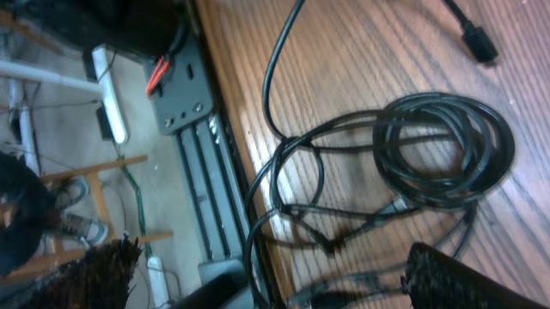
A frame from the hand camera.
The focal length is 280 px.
What margin of depth does the point at <27, 261> have over the point at <418, 218>? No need to be exact.
Answer:
72 centimeters
For the point at <545, 176> and the point at <110, 254>, how much farther from the camera is the first? No need to be exact.
Answer:
9 centimeters
Identify the one closer to the camera: the point at <223, 113> or the point at <200, 292>.
Answer:
the point at <200, 292>
Estimate the distance between the camera and the point at <455, 148>. No need to be exact.
Answer:
19 centimeters
